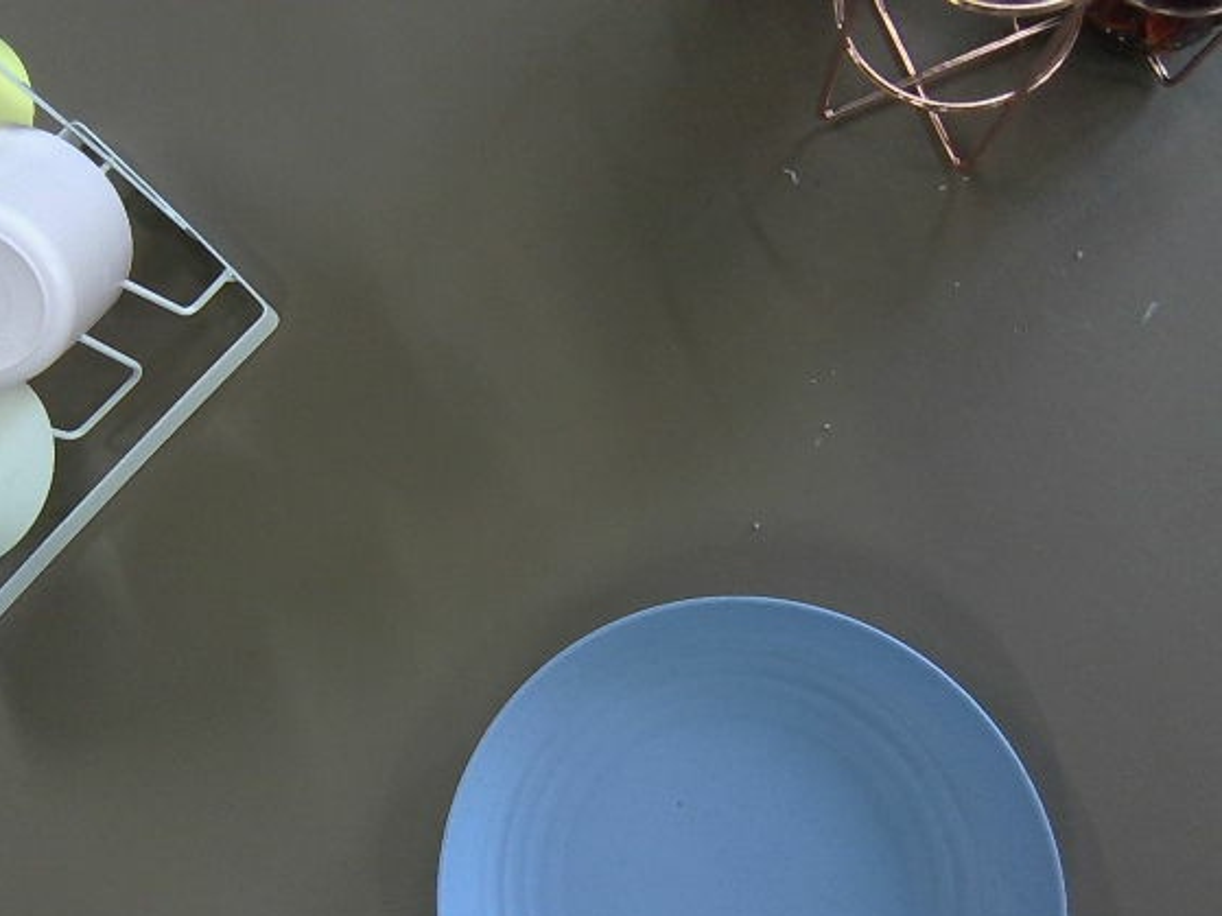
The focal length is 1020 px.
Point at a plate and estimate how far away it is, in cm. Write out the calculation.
Pixel: (750, 840)
Edges: (447, 823), (1052, 823)
Apparent span = 1052 - 447 = 605 px
True span ≈ 22.3 cm
Distance from the camera = focal length * true span / apparent span = 1020 * 22.3 / 605 = 37.6 cm
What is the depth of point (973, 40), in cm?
42.0
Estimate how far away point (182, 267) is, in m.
0.448
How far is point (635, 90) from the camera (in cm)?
43.5
